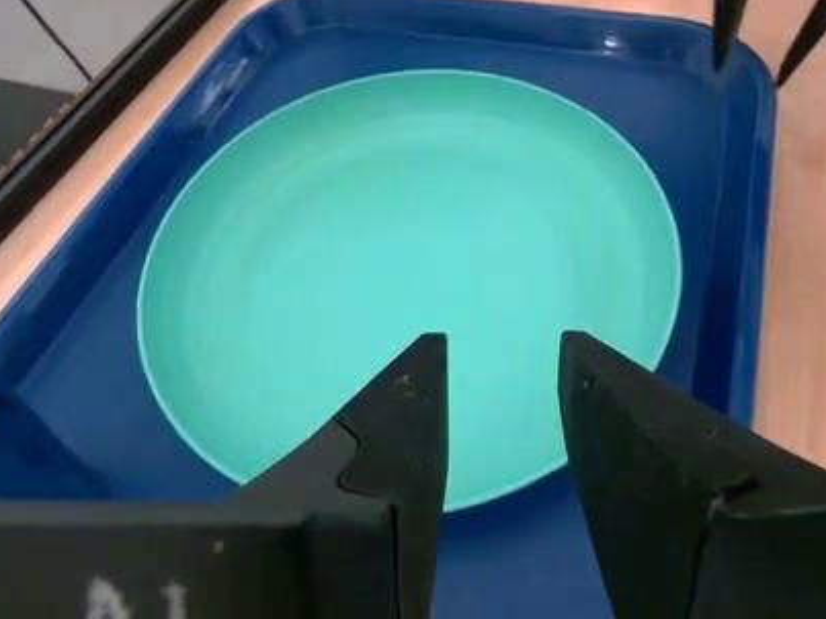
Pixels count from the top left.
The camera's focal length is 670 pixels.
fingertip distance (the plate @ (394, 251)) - 24.7 cm.
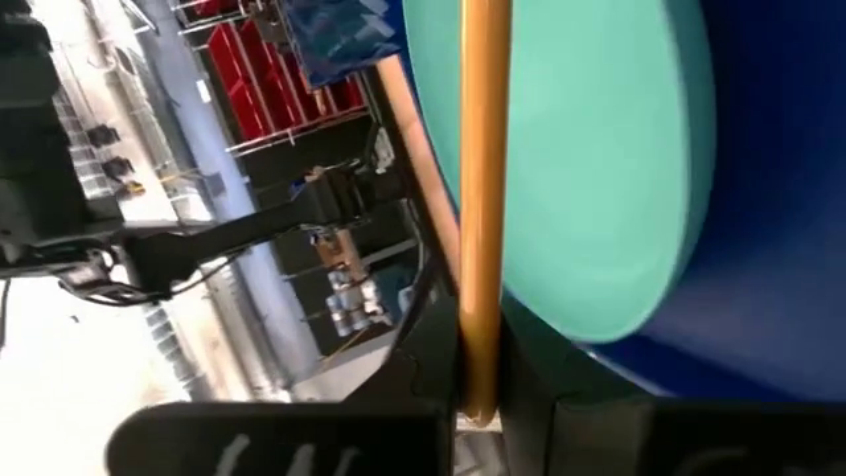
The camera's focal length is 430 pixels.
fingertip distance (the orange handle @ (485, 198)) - 4.2 cm.
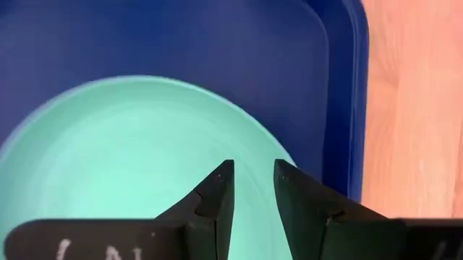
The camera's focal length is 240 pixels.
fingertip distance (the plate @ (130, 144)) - 12.0 cm.
